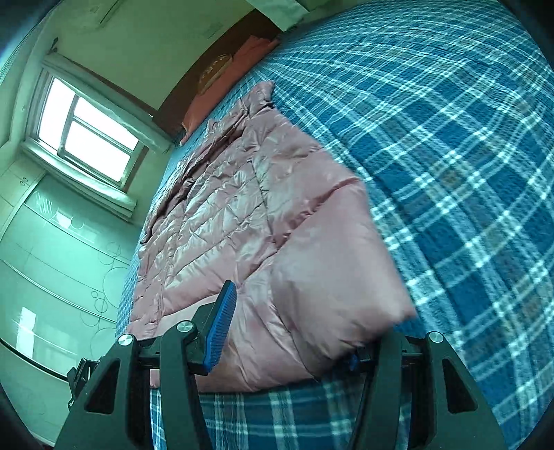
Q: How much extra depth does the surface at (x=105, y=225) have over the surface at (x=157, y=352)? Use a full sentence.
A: Along the optical axis, the surface at (x=105, y=225) lies beyond the surface at (x=157, y=352) by 76.0 inches.
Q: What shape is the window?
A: Rectangular
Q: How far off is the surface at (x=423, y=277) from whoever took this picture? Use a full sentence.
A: As far as I can tell, the surface at (x=423, y=277) is 3.4 inches from the camera.
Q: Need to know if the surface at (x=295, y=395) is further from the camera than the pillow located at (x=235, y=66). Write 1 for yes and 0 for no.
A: 0
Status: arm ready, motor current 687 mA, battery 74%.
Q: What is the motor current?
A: The motor current is 687 mA.
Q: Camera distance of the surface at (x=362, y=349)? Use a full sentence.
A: The range from the camera to the surface at (x=362, y=349) is 2.7 inches.
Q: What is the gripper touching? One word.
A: Jacket
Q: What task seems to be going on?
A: A garment on a bed is being handled, perhaps to fold it.
